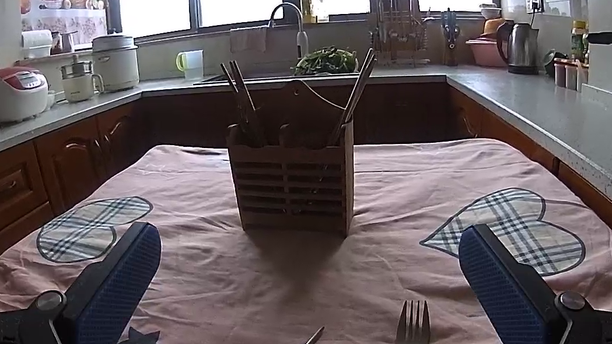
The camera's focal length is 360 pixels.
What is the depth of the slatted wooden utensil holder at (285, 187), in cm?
45.1
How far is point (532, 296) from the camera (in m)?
0.067
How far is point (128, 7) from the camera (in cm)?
233.8
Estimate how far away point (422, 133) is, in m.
1.472
